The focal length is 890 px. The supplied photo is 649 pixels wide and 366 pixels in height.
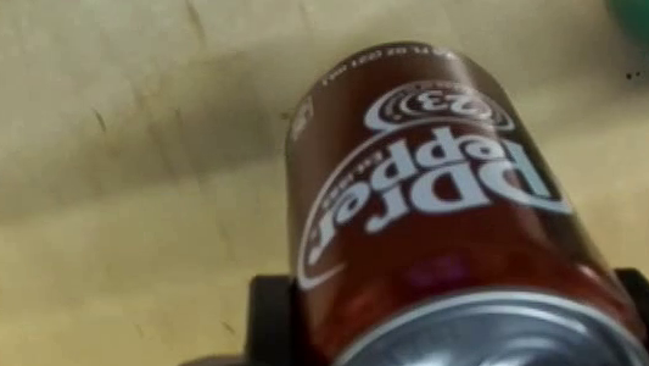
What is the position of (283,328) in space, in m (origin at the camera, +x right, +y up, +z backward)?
(-0.007, -0.023, -0.140)

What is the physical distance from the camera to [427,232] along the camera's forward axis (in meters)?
0.144

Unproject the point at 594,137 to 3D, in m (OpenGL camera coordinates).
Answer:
(0.085, 0.014, -0.288)

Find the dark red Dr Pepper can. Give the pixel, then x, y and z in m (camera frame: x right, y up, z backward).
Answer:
(434, 175), at (0.019, 0.001, -0.157)

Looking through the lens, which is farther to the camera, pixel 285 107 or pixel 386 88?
pixel 285 107

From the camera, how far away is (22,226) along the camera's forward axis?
0.981 ft

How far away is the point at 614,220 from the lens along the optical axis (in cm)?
30.1

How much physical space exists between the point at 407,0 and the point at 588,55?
0.058 meters

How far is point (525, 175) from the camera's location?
161 mm

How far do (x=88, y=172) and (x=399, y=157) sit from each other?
156 millimetres

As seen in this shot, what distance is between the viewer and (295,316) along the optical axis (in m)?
0.151

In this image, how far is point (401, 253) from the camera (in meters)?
0.142

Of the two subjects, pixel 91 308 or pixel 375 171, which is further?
pixel 91 308

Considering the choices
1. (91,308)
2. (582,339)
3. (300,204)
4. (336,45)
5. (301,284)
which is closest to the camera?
(582,339)

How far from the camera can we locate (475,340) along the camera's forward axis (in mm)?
134

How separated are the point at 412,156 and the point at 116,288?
176 mm

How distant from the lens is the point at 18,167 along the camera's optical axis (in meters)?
0.290
